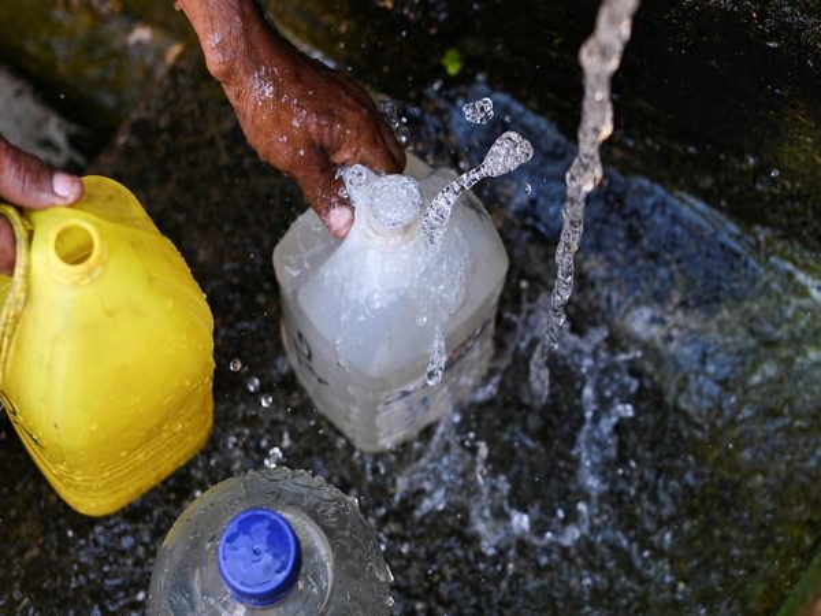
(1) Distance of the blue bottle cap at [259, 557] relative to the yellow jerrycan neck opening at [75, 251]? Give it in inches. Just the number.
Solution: 8.4
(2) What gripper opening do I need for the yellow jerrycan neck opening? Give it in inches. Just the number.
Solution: 1.4
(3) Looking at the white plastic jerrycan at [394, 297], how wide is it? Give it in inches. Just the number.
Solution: 6.0
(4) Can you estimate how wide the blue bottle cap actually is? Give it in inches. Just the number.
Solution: 1.9
